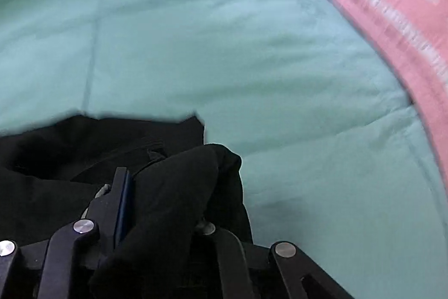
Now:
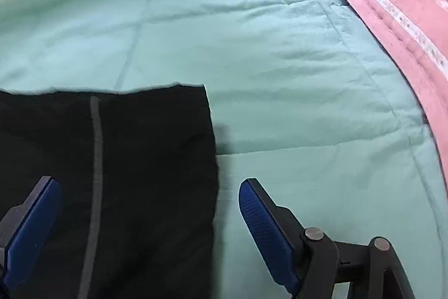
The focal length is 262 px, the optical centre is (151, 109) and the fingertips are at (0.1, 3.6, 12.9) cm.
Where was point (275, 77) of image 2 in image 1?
[261, 68]
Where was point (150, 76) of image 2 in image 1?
[121, 78]
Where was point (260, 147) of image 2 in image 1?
[262, 146]
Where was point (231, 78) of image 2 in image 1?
[215, 74]
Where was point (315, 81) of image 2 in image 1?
[301, 69]
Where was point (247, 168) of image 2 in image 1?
[254, 172]
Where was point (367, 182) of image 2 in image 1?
[368, 168]
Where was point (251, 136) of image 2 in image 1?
[250, 135]
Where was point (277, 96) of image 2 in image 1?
[267, 89]
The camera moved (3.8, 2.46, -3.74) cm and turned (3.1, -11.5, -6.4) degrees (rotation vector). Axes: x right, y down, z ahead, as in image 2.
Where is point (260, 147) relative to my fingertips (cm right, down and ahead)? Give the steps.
Match in image 1: (262, 146)
Lens distortion: small
Corrected for the turn = (262, 146) rotated by (-3.1, 11.5, 6.4) degrees = (326, 183)
Disparity in x = 326 − 260 = 66 px
Pixels from centre = 326 − 151 = 175 px
Depth = (focal length × move right − pixels from centre × move ahead) ÷ disparity = (262 × 3.8 − 175 × (-3.74)) ÷ 66 = (995.6 − (-654.5)) ÷ 66 = 1650.1 ÷ 66 = 25.0 cm
Right of the camera ≈ 11.2 cm
Down from the camera ≈ 3.9 cm
From the fingertips = (right, down, depth) − fingertips = (11.2, 3.9, 25.0) − (0.1, 3.6, 12.9) = (11.1, 0.3, 12.1) cm
Between the fingers? no
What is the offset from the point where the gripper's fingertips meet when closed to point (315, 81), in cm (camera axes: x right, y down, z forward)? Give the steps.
Match in image 1: (301, 69)
Lens distortion: large, but it has little effect on this depth
Corrected for the turn = (301, 69) rotated by (-3.1, 11.5, 6.4) degrees = (383, 101)
Disparity in x = 383 − 315 = 68 px
Pixels from centre = 383 − 151 = 232 px
Depth = (focal length × move right − pixels from centre × move ahead) ÷ disparity = (262 × 3.8 − 232 × (-3.74)) ÷ 68 = (995.6 − (-867.68)) ÷ 68 = 1863.28 ÷ 68 = 27.4 cm
Right of the camera ≈ 20.2 cm
Down from the camera ≈ -3.5 cm
From the fingertips = (right, down, depth) − fingertips = (20.2, -3.5, 27.4) − (0.1, 3.6, 12.9) = (20.1, -7.1, 14.5) cm
Between the fingers? no
